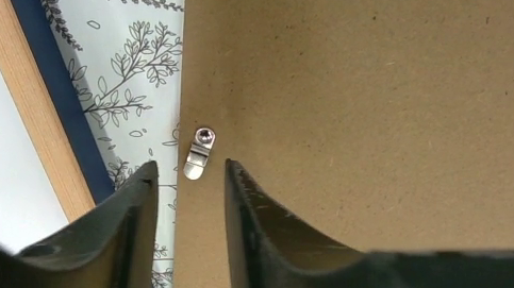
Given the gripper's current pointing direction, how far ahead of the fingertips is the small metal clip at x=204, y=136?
21 mm from the fingertips.

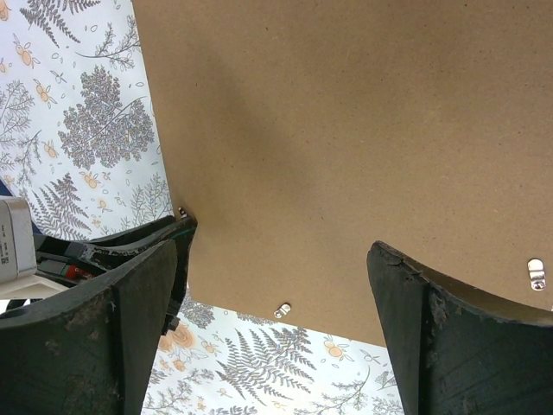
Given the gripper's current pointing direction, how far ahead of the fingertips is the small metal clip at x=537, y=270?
24 mm from the fingertips.

